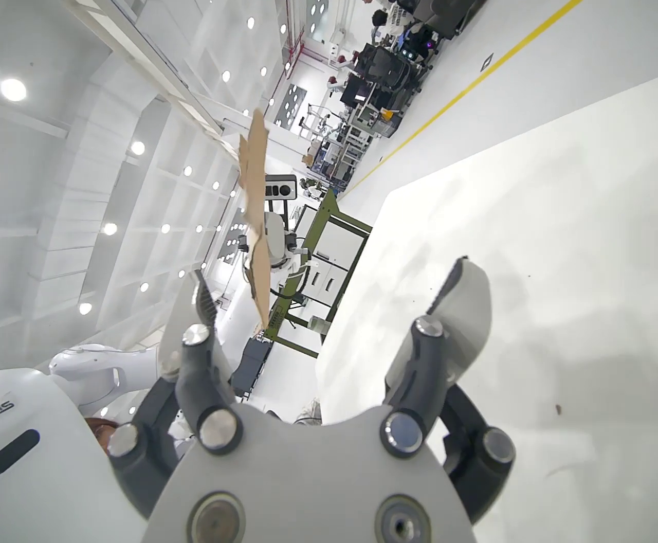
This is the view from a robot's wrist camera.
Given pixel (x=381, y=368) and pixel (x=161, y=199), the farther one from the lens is pixel (x=161, y=199).
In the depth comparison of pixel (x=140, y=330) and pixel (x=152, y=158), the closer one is pixel (x=152, y=158).
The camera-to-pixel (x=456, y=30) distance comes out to 2.63 m.
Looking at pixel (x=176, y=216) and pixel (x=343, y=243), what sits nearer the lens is pixel (x=343, y=243).
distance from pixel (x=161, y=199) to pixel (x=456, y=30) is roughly 5.29 m
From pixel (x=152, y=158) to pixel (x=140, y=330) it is 3.66 m.
